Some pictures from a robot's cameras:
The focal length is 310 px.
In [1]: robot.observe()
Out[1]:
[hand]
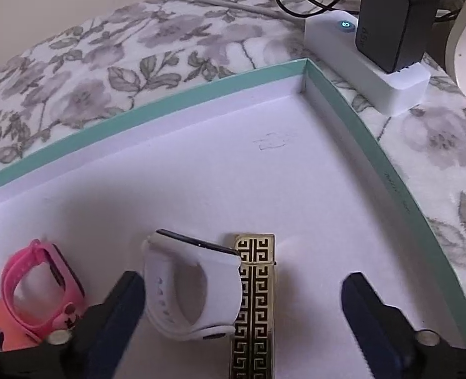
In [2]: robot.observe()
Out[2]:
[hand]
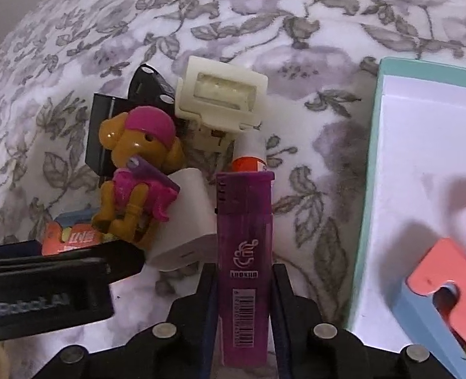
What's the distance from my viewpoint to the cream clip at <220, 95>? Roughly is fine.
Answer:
around 0.17 m
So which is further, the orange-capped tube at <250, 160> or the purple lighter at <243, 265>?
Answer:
the orange-capped tube
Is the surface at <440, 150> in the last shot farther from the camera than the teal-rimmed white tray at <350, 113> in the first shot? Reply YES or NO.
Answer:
NO
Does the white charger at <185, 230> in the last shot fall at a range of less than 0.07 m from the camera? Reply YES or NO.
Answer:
NO
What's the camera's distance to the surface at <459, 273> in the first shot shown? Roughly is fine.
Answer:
around 0.14 m
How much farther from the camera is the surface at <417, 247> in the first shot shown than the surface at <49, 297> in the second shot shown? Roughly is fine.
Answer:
0.06 m
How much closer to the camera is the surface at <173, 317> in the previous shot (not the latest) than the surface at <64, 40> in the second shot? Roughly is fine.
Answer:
0.23 m
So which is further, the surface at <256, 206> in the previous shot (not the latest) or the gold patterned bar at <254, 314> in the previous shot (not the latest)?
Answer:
the surface at <256, 206> in the previous shot (not the latest)
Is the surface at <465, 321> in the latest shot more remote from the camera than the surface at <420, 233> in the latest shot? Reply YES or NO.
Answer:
NO
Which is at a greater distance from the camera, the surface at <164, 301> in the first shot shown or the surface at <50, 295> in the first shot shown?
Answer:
the surface at <50, 295> in the first shot shown
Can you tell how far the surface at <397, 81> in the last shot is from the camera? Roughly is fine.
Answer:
around 0.16 m
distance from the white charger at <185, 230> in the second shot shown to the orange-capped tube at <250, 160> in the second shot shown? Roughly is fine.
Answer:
around 0.05 m
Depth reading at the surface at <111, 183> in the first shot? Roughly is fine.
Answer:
around 0.20 m
